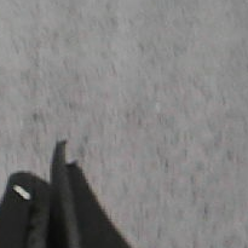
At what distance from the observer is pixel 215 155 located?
1.009 ft

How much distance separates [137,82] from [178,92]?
0.024 meters

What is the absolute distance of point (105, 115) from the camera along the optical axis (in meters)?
0.327

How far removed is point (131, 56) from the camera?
385 millimetres

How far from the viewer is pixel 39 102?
33.2 centimetres

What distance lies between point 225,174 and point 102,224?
0.210 m

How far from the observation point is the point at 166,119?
329 mm

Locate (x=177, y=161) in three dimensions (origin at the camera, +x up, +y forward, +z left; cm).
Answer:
(-1.8, 30.1, -2.5)

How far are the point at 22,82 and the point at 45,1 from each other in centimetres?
12.0

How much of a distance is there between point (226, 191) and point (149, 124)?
58 millimetres

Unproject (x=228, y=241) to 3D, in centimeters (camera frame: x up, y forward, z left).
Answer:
(-4.7, 26.2, -4.1)

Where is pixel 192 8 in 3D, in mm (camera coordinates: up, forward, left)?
(87, 455, -52)

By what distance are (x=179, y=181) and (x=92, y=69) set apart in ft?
0.352

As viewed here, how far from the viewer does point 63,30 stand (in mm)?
407

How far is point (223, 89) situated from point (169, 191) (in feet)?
0.332

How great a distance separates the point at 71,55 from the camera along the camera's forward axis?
14.96 inches

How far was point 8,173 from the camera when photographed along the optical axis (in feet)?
0.917

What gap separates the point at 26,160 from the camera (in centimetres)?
28.9
